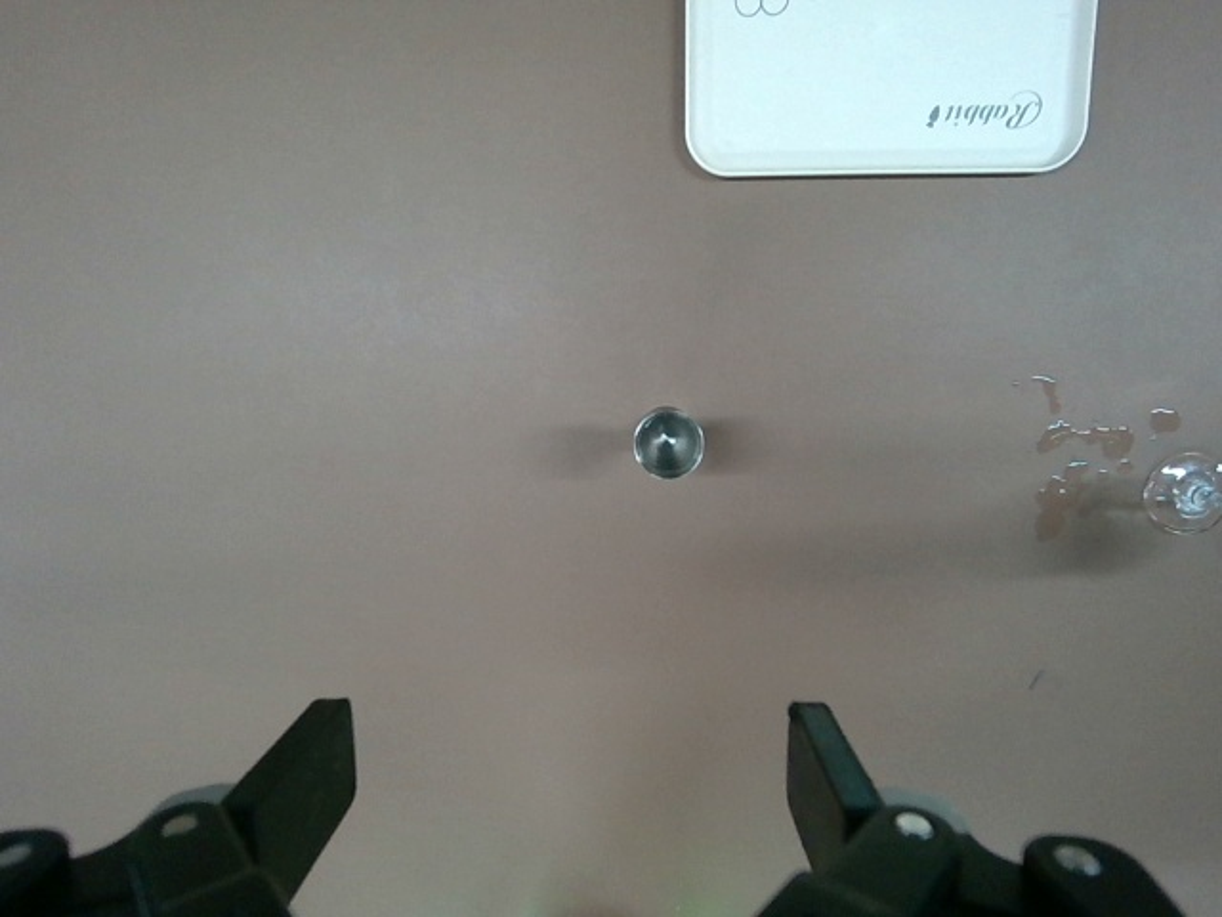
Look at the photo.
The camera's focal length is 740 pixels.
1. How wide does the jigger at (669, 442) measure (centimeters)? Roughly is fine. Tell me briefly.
Something like 6 centimeters.
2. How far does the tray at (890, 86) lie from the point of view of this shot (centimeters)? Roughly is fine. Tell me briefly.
About 57 centimeters from the camera.
